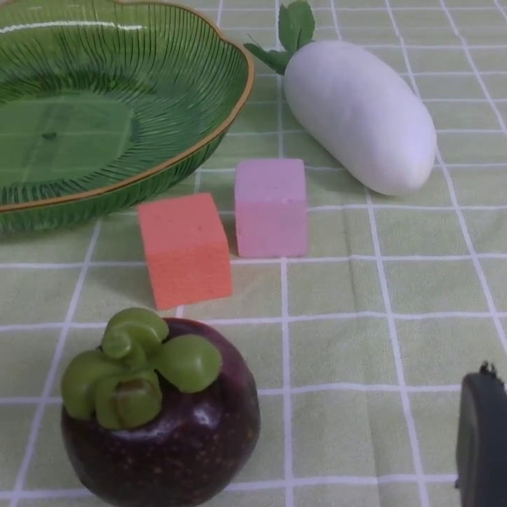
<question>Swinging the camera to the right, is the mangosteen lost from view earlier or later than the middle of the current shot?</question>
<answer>Earlier.</answer>
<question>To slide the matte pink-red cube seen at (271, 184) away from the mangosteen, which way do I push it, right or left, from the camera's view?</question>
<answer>Right.</answer>
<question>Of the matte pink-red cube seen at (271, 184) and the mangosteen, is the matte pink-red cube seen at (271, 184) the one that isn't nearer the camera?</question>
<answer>Yes.</answer>
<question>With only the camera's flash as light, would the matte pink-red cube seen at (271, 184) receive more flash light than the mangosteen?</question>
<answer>No.</answer>
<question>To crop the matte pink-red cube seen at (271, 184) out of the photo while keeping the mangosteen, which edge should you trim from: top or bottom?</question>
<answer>Top.</answer>
